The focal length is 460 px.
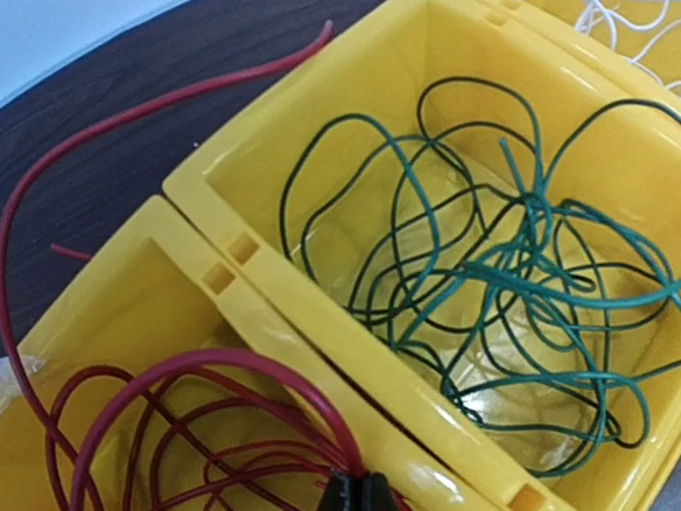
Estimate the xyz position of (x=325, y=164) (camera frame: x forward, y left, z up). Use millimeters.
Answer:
(166, 6, 33)

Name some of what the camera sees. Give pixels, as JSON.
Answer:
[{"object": "red cable", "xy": [178, 435]}, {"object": "white cable", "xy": [669, 37]}, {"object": "dark green cable", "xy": [517, 283]}]

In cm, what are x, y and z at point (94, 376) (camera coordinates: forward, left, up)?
(12.9, 7.9, -3.8)

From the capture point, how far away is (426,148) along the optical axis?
19.4cm

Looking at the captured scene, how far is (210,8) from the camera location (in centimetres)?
26.7

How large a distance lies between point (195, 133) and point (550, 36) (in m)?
0.176

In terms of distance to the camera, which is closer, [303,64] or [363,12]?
[303,64]

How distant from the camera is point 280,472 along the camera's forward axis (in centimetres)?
15.7

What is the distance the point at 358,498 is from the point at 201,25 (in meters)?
0.281

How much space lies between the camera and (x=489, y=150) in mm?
181

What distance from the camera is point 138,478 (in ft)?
0.539

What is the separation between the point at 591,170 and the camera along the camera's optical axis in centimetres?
14.2

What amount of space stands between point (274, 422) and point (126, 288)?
0.080m

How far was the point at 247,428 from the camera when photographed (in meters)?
0.170

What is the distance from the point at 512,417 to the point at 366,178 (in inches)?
4.57

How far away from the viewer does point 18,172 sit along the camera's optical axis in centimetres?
23.9

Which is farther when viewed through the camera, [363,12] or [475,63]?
[363,12]

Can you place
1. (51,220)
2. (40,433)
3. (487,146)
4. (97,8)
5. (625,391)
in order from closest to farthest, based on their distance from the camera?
(40,433), (625,391), (487,146), (51,220), (97,8)
